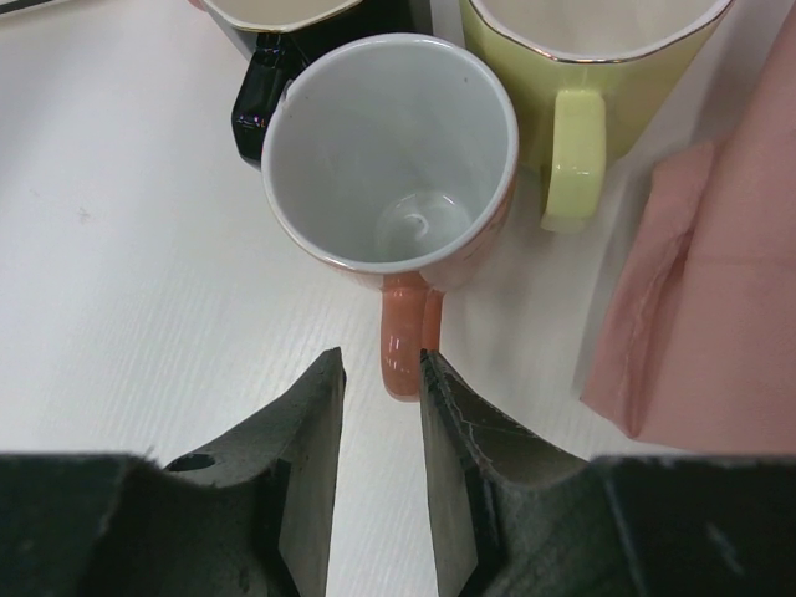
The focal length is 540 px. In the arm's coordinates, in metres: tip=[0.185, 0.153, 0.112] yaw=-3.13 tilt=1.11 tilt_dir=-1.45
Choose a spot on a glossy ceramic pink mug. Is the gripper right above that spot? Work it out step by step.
Glossy ceramic pink mug: pixel (393, 149)
Where the gripper would land: (398, 369)
Error right in the image ≈ -0.007 m
Error up in the image ≈ 0.093 m
Image right, in the arm's axes = (cos(yaw), sin(yaw)) = (cos(-3.13), sin(-3.13)) = (-1.000, -0.012)
Image up, in the arm's axes = (-sin(yaw), cos(yaw)) = (0.012, -1.000)
Move = error right · image right + error up · image up = -0.007 · (-1.000, -0.012) + 0.093 · (0.012, -1.000) = (0.008, -0.093) m
New position = tip + move = (0.185, 0.153) + (0.008, -0.093) = (0.193, 0.060) m
Distance to move = √(0.008² + (-0.093)²) = 0.093 m
Lined up (within 0.02 m)? 0.093 ≥ 0.02, so no
